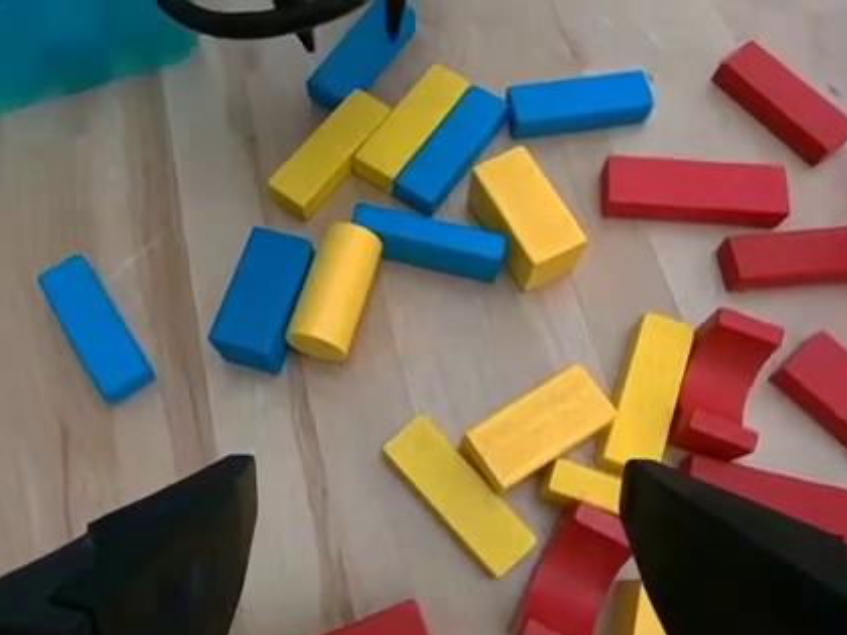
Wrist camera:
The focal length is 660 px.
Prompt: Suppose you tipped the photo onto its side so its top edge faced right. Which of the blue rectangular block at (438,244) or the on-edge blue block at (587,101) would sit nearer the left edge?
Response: the blue rectangular block

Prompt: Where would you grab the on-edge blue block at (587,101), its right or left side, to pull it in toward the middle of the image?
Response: left

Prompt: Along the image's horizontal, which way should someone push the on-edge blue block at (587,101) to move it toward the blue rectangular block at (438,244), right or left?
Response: left

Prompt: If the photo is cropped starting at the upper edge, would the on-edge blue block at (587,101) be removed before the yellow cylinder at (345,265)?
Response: yes

